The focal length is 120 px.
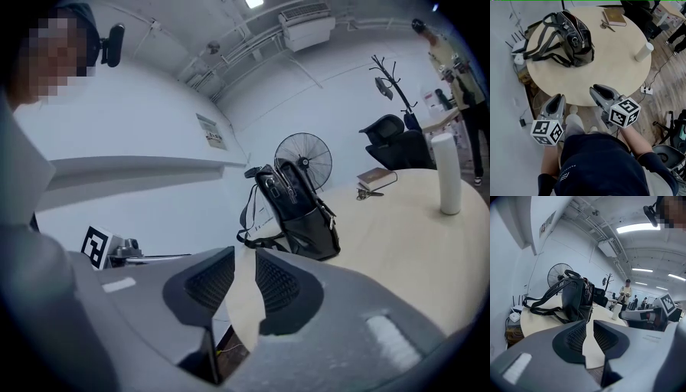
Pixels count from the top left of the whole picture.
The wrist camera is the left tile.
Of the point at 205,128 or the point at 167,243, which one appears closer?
the point at 167,243

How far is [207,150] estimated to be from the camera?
113.5 cm

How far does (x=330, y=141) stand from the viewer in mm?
1412

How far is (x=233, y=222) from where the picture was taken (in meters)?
1.27

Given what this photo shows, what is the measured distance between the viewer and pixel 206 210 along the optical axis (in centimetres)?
101.7

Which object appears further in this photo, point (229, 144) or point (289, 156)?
point (229, 144)

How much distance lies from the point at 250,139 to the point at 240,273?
76.28 inches

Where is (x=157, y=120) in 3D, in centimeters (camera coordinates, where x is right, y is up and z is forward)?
(-71.9, 57.7, 72.7)

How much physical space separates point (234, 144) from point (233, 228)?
1.34 metres

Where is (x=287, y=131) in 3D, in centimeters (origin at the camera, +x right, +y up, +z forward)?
(65.4, 93.6, 164.4)

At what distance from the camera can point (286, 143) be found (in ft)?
4.46

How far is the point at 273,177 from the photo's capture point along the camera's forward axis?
285 millimetres

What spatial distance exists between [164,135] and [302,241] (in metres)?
1.07

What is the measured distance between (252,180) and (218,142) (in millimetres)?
788

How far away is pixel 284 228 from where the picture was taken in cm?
28.6

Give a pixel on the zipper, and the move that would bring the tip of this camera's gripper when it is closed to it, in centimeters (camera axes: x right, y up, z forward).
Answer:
[287, 184], offset (10.8, 6.7, 16.3)

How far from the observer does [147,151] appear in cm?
58.0

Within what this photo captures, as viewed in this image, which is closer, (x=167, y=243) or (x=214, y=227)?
(x=167, y=243)
